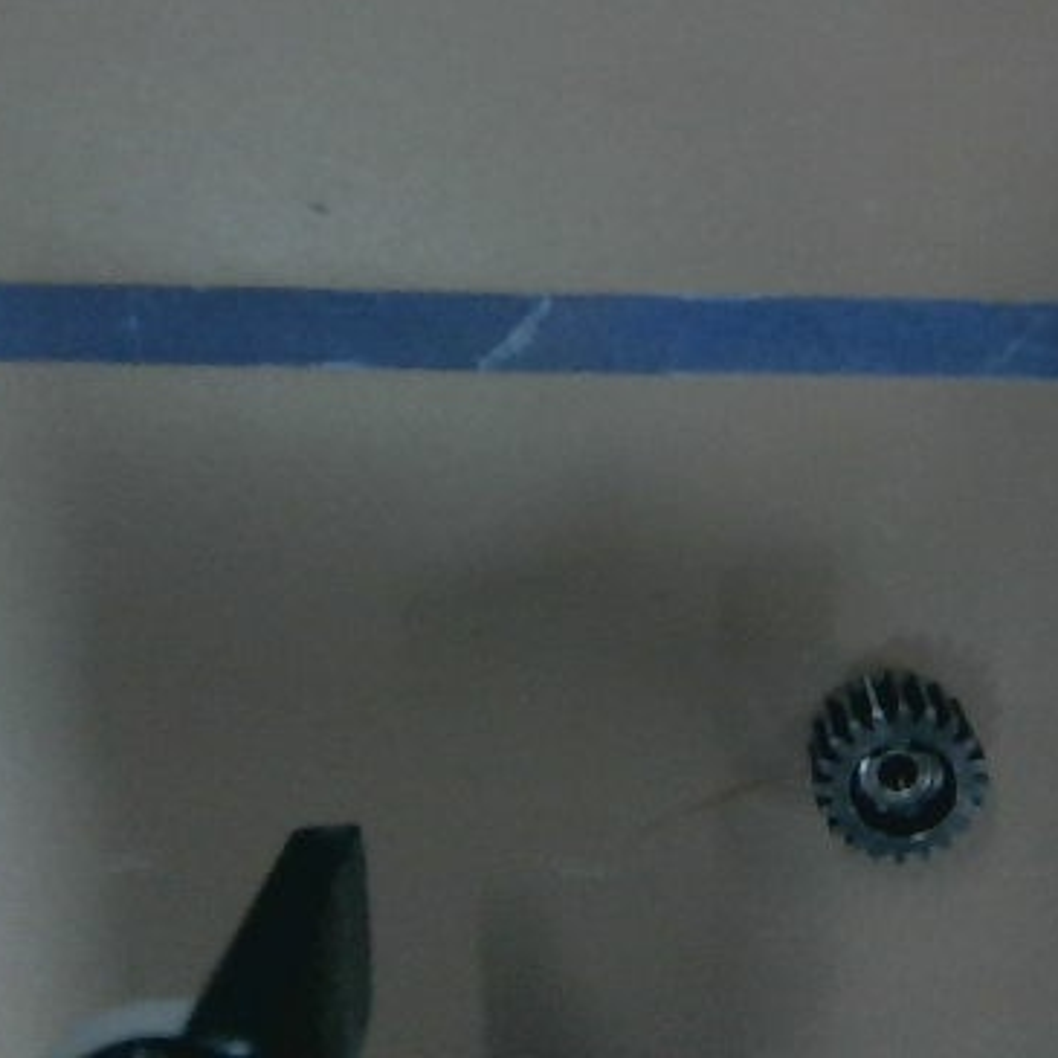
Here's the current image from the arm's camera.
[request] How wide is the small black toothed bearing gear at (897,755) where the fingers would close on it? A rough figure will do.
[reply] ~2 cm
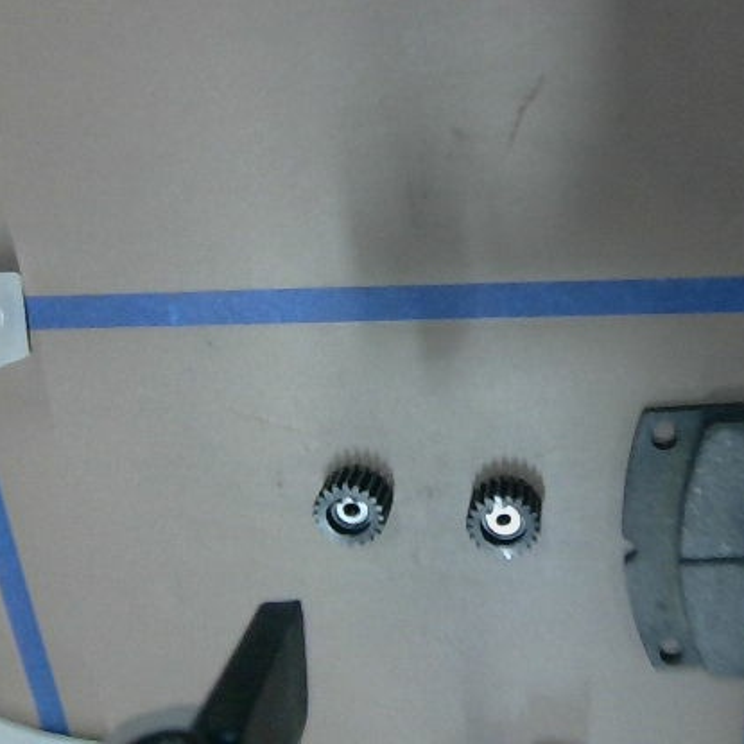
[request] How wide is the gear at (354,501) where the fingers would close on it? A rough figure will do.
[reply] ~2 cm
